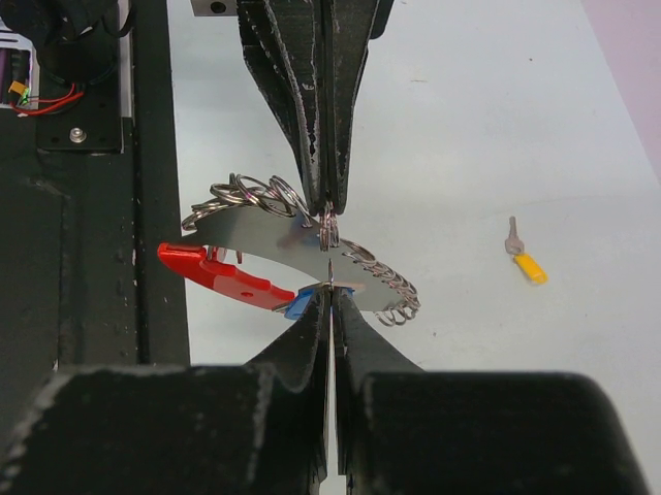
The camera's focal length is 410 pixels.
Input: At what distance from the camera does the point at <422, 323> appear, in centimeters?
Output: about 43.2 centimeters
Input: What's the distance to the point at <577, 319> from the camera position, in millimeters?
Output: about 490 millimeters
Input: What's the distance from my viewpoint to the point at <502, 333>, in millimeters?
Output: about 455 millimeters
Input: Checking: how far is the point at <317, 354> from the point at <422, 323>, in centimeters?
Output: about 36.3 centimeters
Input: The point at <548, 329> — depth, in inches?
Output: about 18.7 inches
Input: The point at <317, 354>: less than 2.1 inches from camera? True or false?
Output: false
